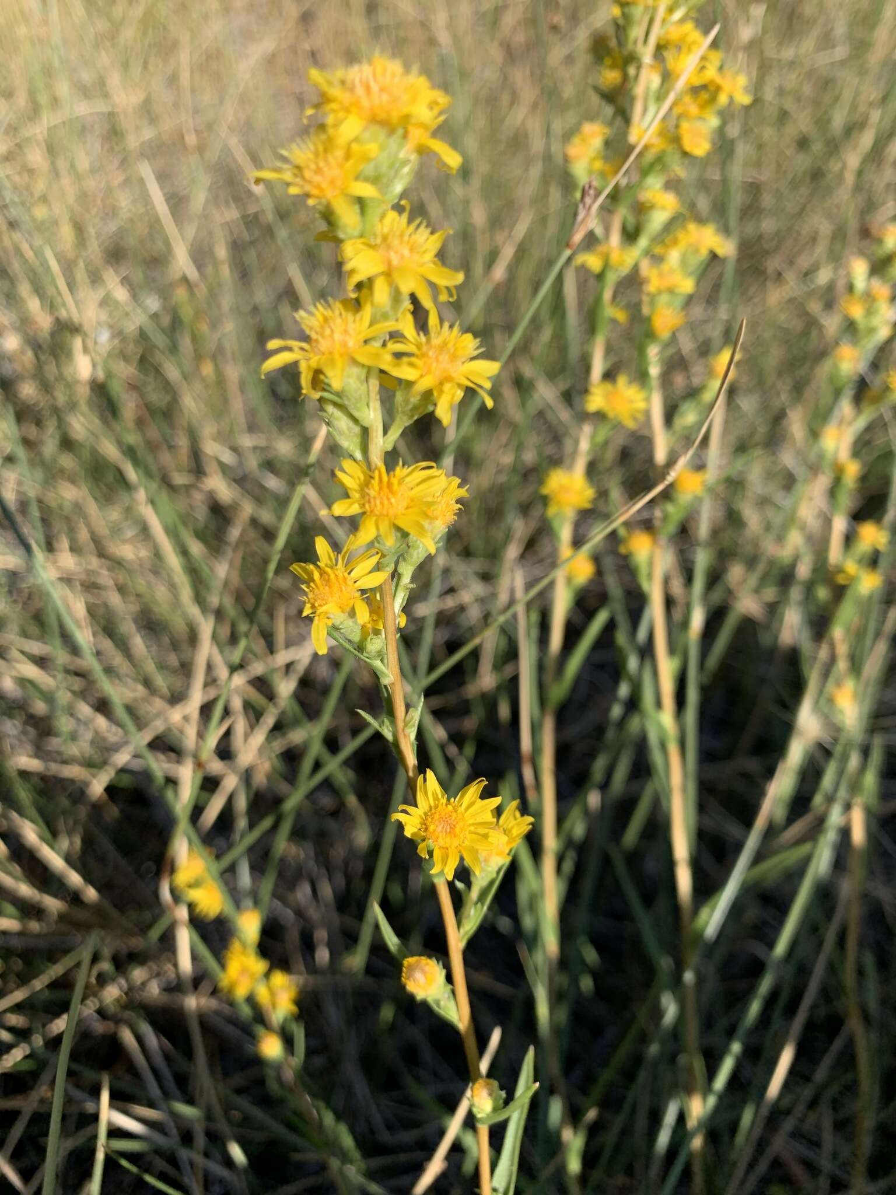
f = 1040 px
Operator: Which sits further from the lens, the green leaf at (401, 955) or the narrow green leaf at (577, 659)?
Robot: the narrow green leaf
Operator: Tell which is farther away: the yellow flower head at (385, 104) or the flowering stalk at (668, 268).
Robot: the flowering stalk
Operator: Which is at less depth: pixel (343, 578) or pixel (667, 256)?
Robot: pixel (343, 578)
Operator: Figure out whether pixel (14, 801) or pixel (478, 820) is nearer the camera.
Robot: pixel (478, 820)
Operator: how far the flowering stalk at (668, 268) from pixel (14, 801)
A rough figure will do. Spell it out.
Robot: two hundred millimetres
